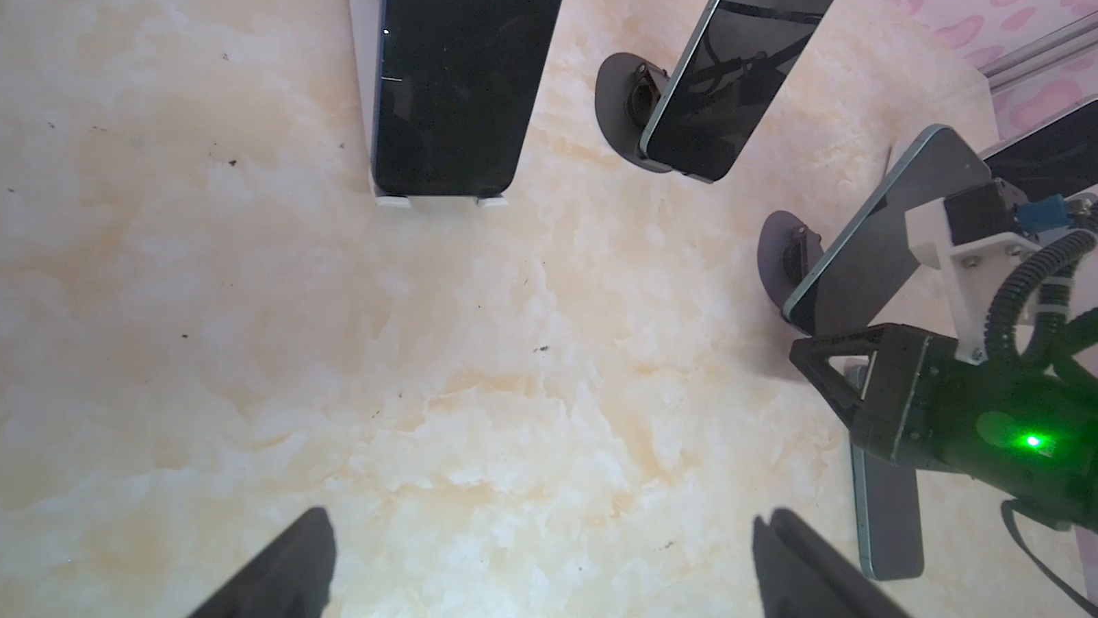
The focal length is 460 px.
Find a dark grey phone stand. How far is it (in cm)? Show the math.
Position in the image: (632, 79)
Edges: (630, 53), (633, 163)
Size in pixels = √((633 - 630)² + (163 - 53)²) = 110 px
Real size ≈ 8.0 cm
Depth = focal length · real size / size in pixels = 460 · 8.0 / 110 = 33.5 cm
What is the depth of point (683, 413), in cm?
29.1
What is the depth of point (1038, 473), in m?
0.198
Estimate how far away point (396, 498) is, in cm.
20.9
